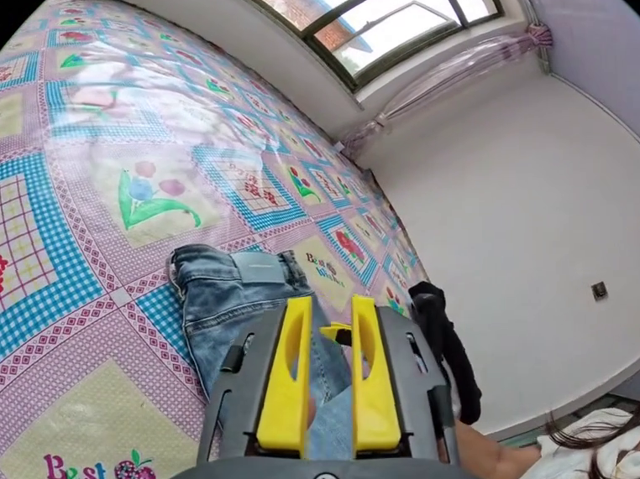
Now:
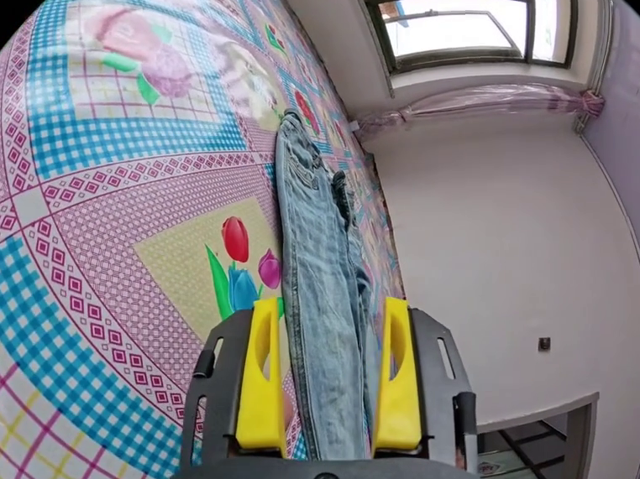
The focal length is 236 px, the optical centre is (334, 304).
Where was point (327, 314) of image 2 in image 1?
hidden
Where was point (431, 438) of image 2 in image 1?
on the gripper
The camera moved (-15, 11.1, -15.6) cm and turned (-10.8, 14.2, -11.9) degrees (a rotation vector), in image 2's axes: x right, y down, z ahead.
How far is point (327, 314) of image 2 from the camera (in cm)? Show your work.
Match in image 1: hidden, so can't triangulate
Estimated depth ~ 37.0 cm
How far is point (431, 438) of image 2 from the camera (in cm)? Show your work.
Match in image 1: it moves with the camera, so can't triangulate
Estimated depth ~ 6.3 cm
